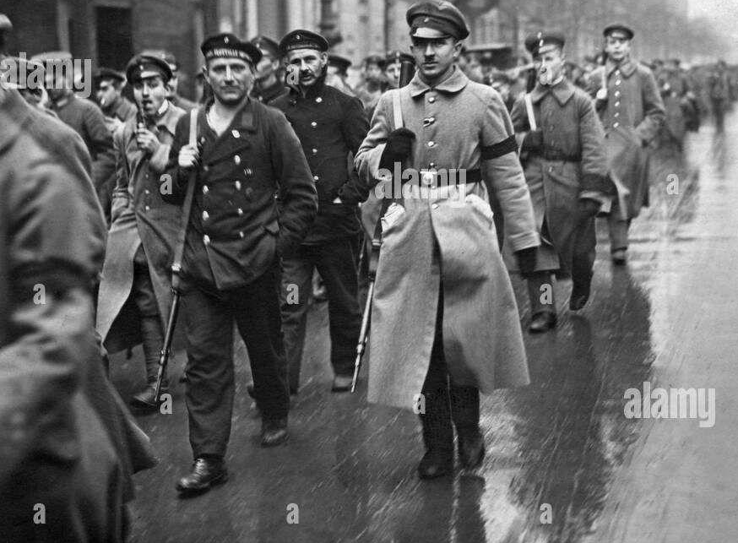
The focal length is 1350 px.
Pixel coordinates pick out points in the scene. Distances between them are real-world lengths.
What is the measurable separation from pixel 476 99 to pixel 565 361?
2.58m

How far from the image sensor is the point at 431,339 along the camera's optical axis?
575cm

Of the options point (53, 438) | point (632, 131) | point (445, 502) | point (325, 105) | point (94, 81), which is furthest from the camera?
point (94, 81)

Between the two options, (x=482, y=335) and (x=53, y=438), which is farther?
(x=482, y=335)

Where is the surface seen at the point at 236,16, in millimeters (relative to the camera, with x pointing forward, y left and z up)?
(24698, 2419, 4667)

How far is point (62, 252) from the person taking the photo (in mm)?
2979

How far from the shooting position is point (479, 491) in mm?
5568

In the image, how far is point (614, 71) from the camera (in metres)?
11.8

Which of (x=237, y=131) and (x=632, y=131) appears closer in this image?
(x=237, y=131)

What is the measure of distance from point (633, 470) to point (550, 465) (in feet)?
1.18

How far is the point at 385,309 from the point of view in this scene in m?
5.82

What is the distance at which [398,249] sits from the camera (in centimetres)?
583

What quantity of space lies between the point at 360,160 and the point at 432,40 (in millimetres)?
652

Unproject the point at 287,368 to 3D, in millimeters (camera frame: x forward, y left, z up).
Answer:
(7275, 435, -519)

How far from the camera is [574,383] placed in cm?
741

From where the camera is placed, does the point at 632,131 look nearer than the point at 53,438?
No

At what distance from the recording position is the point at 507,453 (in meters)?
6.11

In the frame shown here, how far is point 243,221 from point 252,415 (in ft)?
4.77

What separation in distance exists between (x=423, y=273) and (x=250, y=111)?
44.7 inches

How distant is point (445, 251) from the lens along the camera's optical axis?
5.72 metres

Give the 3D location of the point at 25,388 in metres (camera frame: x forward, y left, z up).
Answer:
(2.84, 0.71, -0.24)

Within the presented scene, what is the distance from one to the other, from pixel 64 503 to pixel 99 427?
0.24m

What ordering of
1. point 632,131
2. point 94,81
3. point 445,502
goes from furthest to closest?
1. point 94,81
2. point 632,131
3. point 445,502
